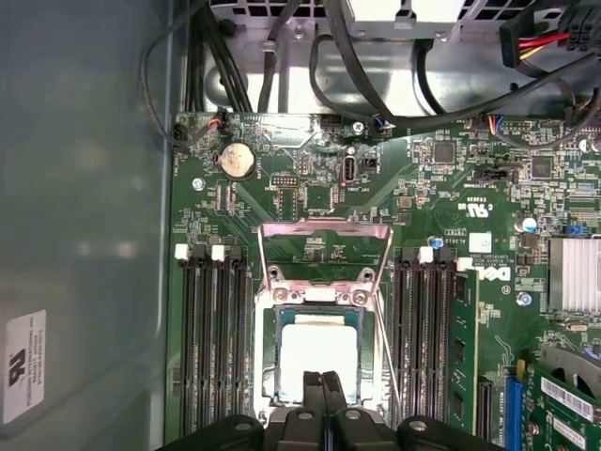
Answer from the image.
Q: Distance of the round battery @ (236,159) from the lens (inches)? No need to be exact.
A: Roughly 9 in from the viewpoint.
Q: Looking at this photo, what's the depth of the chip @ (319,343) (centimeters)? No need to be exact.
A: Roughly 21 cm.
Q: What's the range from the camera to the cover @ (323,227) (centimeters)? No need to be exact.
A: Maybe 22 cm.
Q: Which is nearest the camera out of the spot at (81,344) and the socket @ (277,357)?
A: The nearer one is the spot at (81,344).
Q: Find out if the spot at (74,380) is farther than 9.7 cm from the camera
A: yes
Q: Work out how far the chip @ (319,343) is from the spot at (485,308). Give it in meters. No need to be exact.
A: It's about 0.10 m.
